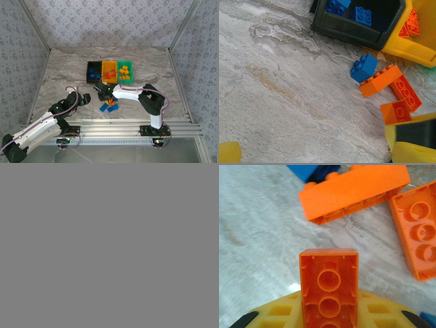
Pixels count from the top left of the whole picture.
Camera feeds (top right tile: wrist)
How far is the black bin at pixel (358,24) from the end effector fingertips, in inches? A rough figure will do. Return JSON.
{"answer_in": 8}
